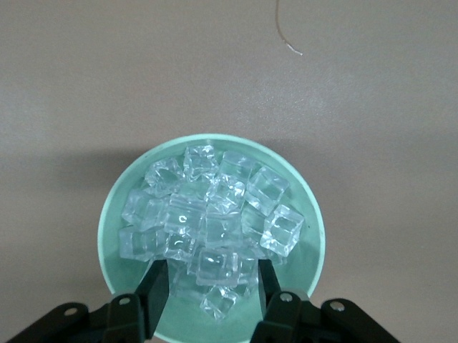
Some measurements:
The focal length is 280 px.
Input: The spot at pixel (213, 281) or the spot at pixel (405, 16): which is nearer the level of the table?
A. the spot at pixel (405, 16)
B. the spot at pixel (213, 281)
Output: A.
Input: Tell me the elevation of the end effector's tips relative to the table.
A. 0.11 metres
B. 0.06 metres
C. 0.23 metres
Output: B.
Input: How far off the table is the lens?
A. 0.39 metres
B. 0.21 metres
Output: B.
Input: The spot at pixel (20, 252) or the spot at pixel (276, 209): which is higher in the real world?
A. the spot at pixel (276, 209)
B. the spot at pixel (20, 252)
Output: A.
